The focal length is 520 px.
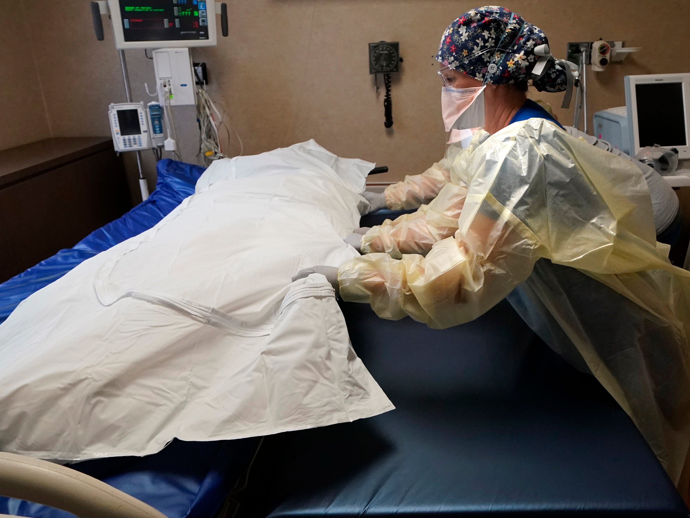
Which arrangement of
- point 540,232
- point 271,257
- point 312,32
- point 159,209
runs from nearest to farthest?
point 540,232 → point 271,257 → point 159,209 → point 312,32

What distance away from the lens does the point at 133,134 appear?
7.93 ft

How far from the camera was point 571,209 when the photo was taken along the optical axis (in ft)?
3.23

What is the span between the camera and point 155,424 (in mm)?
957

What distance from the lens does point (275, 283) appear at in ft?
3.85

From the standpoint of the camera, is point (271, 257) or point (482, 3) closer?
point (271, 257)

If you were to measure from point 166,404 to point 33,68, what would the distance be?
8.53 feet

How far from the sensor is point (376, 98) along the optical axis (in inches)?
104

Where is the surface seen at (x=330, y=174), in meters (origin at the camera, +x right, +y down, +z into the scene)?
(-0.05, -0.34, 2.05)

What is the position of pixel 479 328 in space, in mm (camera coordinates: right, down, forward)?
(368, 184, 1400)

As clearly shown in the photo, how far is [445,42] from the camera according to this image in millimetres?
1397

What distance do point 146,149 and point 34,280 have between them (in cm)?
99

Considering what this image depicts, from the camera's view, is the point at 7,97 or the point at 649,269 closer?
the point at 649,269

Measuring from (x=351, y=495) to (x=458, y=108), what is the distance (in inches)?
39.4

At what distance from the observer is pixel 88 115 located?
9.52 feet

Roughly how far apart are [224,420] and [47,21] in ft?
8.78

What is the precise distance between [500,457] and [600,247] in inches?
17.2

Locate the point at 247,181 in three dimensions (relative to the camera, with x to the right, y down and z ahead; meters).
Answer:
(-0.33, -0.27, 1.81)

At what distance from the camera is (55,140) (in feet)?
9.50

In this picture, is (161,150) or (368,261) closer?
(368,261)

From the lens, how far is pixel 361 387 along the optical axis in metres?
1.01

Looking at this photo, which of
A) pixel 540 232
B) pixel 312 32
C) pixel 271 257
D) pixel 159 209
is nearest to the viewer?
pixel 540 232

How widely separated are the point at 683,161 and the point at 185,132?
7.58 feet
